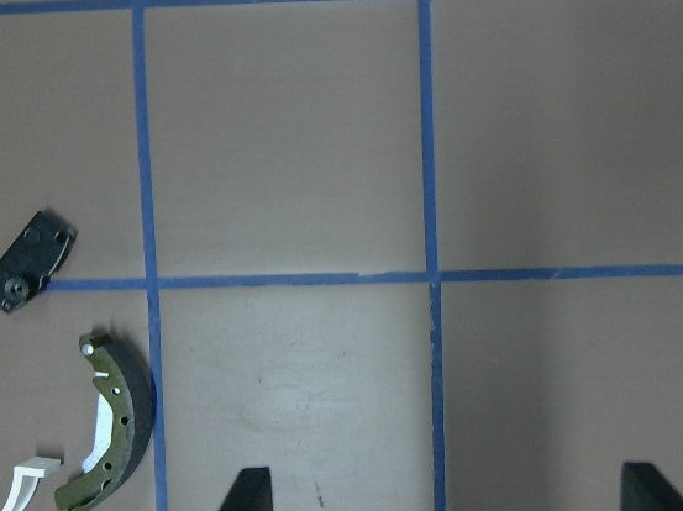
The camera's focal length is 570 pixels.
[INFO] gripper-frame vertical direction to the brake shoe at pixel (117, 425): down
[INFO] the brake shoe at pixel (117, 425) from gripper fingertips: 401 millimetres
